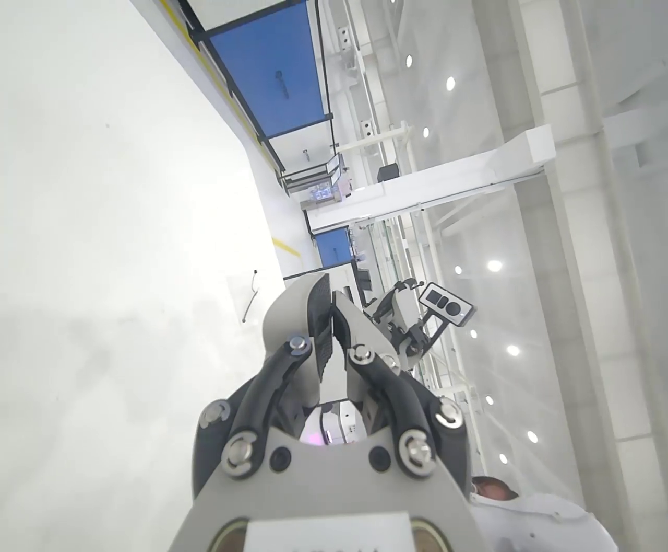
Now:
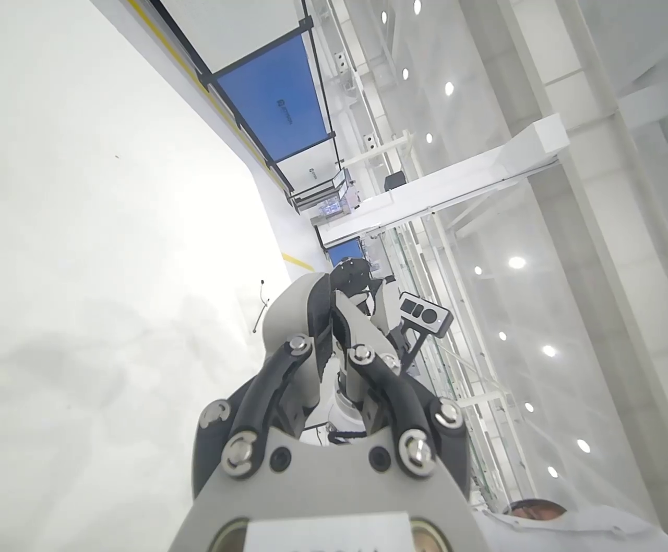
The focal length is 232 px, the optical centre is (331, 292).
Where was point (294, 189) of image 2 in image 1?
[285, 169]
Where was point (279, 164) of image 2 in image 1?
[272, 140]
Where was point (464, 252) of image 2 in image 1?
[447, 251]
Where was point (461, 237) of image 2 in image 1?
[446, 236]
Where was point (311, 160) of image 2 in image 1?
[305, 141]
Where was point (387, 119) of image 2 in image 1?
[386, 107]
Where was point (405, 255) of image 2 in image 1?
[391, 249]
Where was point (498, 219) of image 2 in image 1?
[481, 222]
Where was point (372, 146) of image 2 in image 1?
[369, 133]
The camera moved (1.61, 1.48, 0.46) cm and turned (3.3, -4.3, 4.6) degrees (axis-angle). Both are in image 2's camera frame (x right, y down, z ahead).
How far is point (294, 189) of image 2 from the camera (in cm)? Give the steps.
In image 1: (285, 169)
Lens distortion: small
With the camera's turn undone = (285, 169) rotated by (-3.3, 4.3, -4.6) degrees = (295, 190)
Parallax in x = 295 - 294 = 1 px, too small to triangulate
Depth by eye: about 387.2 cm
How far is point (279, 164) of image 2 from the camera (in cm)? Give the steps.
In image 1: (272, 140)
Lens distortion: small
With the camera's turn undone = (272, 140) rotated by (-3.3, 4.3, -4.6) degrees = (281, 165)
Parallax in x = 281 - 279 = 2 px, too small to triangulate
Depth by eye: about 327.4 cm
